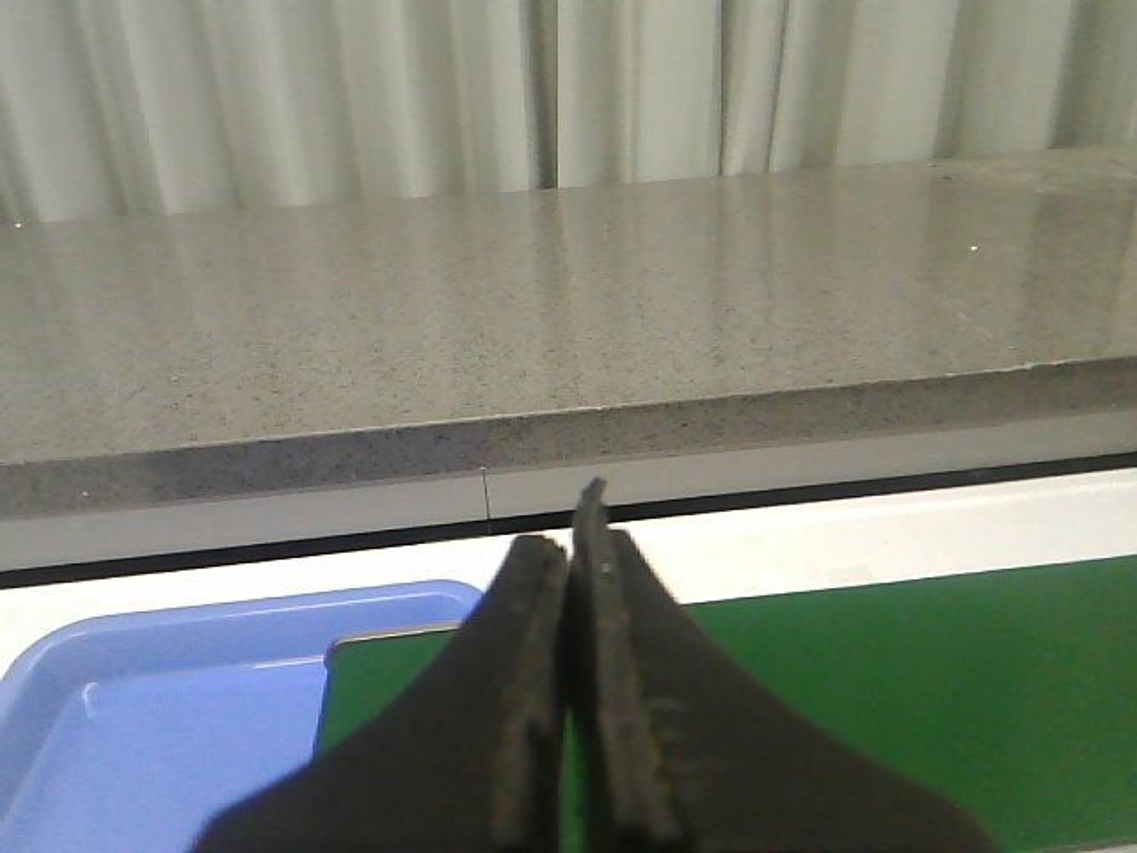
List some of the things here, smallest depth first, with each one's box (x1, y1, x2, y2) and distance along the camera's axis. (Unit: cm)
1. green mat: [316, 556, 1137, 851]; 37.5 cm
2. blue plastic tray: [0, 581, 480, 853]; 47.1 cm
3. gray stone slab: [0, 147, 1137, 519]; 69.3 cm
4. white curtain: [0, 0, 1137, 220]; 110.0 cm

